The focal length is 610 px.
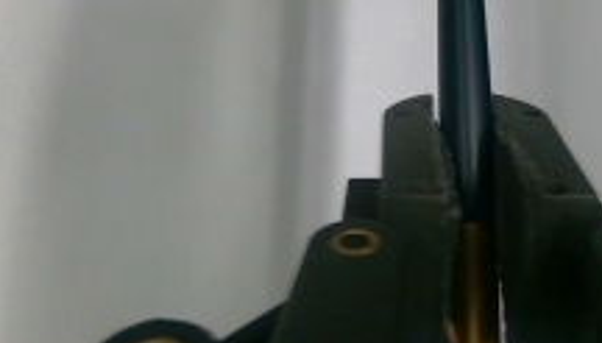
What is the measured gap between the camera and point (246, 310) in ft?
0.663

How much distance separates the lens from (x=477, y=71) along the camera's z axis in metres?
0.098

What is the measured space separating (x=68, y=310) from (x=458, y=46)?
0.525 feet

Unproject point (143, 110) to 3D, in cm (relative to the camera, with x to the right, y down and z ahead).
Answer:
(-5.1, -2.1, 21.2)

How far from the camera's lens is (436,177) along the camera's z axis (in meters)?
0.083

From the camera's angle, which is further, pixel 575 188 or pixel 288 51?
pixel 288 51

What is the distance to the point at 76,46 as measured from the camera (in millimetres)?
216

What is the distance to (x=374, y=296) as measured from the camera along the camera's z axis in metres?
0.065

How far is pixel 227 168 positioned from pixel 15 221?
0.224ft

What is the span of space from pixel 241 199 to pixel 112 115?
5.1cm

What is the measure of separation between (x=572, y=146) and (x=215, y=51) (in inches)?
4.95

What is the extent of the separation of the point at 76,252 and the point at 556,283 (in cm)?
16.9

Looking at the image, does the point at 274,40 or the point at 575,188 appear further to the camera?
the point at 274,40

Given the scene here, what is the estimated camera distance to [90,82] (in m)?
0.215

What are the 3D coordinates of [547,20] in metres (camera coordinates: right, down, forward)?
(0.086, -0.052, 0.198)

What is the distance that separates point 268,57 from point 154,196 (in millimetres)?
59

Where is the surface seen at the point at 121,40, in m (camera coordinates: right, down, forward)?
(-0.060, -0.045, 0.215)

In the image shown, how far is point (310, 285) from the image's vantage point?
68mm

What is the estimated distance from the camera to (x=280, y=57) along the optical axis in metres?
0.208

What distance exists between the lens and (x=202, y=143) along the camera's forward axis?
0.209 m
